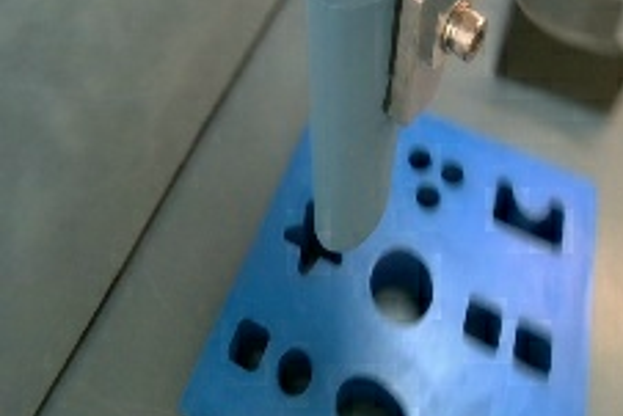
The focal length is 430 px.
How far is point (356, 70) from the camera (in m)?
0.12
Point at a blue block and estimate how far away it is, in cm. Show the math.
Pixel: (456, 331)
Endpoints: (229, 299), (587, 315)
Span in pixels = √((587 - 229)² + (315 - 299)²) = 358 px
Actual span ≈ 24.0 cm
Depth = focal length · actual span / span in pixels = 430 · 24.0 / 358 = 28.8 cm
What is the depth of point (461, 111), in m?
0.43
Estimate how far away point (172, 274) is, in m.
0.35
